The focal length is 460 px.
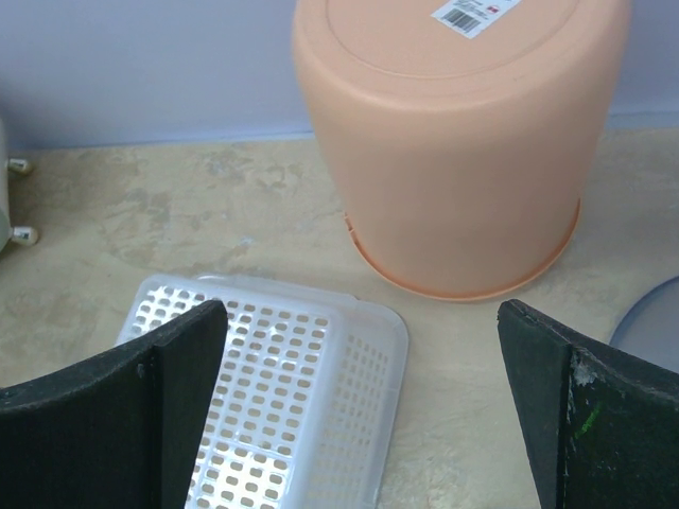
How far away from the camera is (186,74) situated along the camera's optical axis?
1.746 ft

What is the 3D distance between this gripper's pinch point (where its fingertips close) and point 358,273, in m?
0.327

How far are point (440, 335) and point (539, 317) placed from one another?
1.040 feet

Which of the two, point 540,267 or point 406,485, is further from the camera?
point 540,267

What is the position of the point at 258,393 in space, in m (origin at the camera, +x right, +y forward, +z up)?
(-0.060, 0.342, -0.104)

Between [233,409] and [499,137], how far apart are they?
0.262 m

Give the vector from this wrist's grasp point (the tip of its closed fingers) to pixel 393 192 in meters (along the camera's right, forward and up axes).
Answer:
(0.028, 0.149, 0.058)

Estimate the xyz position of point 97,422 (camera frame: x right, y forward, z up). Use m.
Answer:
(-0.042, 0.080, -0.029)

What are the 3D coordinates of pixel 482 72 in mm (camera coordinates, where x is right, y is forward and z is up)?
(74, 233, 94)

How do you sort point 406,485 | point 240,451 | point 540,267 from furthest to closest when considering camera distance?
point 540,267 → point 406,485 → point 240,451

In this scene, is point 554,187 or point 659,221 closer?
point 554,187

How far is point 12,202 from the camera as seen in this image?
65.3 cm

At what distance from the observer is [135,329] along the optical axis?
0.395 meters

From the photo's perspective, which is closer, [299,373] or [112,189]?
[299,373]

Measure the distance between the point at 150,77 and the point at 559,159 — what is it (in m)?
0.468

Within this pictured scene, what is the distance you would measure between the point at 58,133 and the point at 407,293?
1.778 feet

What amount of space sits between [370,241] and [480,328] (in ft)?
0.431

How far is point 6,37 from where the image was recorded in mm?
520

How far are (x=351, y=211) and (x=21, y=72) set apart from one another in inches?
18.24

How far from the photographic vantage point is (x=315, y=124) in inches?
11.86

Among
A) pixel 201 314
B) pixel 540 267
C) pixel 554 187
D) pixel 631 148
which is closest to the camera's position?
pixel 201 314

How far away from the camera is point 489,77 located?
0.231 m

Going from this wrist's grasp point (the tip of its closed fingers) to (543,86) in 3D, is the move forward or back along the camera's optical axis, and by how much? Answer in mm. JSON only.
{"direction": "forward", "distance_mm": 77}

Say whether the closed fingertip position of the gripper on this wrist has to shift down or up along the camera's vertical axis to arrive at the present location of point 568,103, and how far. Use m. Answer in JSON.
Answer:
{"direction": "up", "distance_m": 0.099}

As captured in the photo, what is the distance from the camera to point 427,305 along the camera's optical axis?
44.2cm

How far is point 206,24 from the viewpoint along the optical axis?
46.7 centimetres

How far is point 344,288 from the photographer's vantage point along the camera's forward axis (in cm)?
47.3
